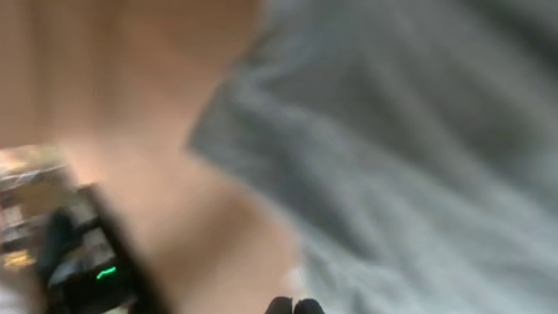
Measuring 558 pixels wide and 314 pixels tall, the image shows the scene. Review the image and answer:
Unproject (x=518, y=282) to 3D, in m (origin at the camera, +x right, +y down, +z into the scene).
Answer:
(0.081, 0.042, 0.131)

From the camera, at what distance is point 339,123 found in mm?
168

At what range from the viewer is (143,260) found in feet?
1.559

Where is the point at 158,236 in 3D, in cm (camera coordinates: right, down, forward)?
(-12.5, 8.3, 42.2)

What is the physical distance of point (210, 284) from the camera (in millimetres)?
347

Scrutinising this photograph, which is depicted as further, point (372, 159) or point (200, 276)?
point (200, 276)

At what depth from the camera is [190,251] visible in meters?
0.366

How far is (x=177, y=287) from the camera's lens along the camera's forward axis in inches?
16.03

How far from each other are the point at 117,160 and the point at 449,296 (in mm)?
420

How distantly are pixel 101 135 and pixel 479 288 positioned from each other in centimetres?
47.5

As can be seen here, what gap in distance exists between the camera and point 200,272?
0.358m

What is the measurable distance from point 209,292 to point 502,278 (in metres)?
0.268

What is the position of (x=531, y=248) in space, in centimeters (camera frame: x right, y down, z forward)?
(8.1, 2.9, 12.5)

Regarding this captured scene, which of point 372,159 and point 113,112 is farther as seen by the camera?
point 113,112

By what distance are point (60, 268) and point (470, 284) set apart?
0.523 metres

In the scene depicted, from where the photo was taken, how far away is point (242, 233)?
28.9 centimetres

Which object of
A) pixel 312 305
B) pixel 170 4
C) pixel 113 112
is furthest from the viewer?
pixel 113 112

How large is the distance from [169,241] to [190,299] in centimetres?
6.0

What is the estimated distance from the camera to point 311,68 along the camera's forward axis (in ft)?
0.585

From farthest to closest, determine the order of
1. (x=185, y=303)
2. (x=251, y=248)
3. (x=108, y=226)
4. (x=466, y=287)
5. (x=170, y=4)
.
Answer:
(x=108, y=226), (x=185, y=303), (x=170, y=4), (x=251, y=248), (x=466, y=287)

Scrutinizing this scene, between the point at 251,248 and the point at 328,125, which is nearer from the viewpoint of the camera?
the point at 328,125

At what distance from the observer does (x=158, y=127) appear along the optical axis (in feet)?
1.211

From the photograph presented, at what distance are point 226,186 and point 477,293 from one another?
191mm
